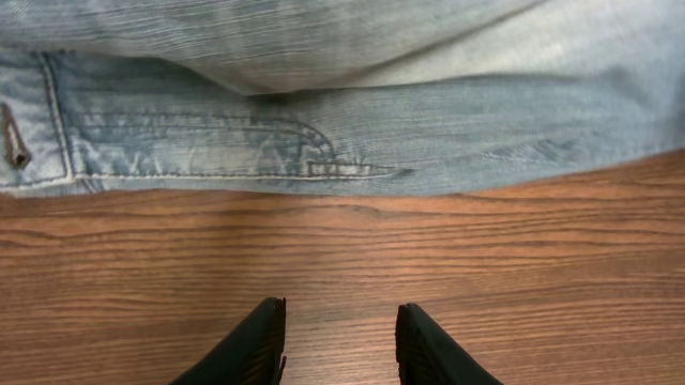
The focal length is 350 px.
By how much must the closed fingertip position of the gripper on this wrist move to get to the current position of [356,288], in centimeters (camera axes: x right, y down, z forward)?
(1.0, 2.9, 13.5)

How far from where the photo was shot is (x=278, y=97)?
7.31 inches

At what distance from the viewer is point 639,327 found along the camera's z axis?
0.842ft

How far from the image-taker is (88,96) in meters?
0.174

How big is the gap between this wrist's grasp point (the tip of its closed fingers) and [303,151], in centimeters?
11.5

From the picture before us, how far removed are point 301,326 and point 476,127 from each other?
165 mm

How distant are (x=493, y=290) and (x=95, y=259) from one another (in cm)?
25.9

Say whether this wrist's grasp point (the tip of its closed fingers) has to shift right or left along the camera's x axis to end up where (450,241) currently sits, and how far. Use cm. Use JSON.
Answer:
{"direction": "right", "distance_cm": 7.3}

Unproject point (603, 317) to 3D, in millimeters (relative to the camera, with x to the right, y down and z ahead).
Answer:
(191, 91, 253)

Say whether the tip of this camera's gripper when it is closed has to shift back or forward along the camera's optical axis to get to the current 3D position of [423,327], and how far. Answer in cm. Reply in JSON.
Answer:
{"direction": "back", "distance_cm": 2.0}

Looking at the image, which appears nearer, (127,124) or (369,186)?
(127,124)

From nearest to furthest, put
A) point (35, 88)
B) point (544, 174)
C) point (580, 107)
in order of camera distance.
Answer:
point (35, 88), point (580, 107), point (544, 174)

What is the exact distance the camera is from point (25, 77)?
170 mm

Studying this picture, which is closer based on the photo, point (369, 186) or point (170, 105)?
point (170, 105)

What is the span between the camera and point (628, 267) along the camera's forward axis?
25.3cm

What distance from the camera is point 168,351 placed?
218 mm

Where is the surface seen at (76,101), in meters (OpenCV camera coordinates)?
(-0.135, -0.047, 0.173)

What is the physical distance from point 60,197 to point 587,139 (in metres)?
0.321

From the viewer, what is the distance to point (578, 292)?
24.9 centimetres

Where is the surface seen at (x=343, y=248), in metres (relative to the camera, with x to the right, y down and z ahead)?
(-0.001, 0.036, 0.227)

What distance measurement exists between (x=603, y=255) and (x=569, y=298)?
4.0 centimetres

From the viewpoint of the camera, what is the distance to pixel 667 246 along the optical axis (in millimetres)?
256

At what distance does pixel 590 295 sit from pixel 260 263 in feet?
0.775

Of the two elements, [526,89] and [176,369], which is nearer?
[526,89]

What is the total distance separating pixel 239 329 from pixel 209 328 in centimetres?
17.0

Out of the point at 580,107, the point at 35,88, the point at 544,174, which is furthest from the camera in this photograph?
the point at 544,174

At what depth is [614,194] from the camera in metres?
0.248
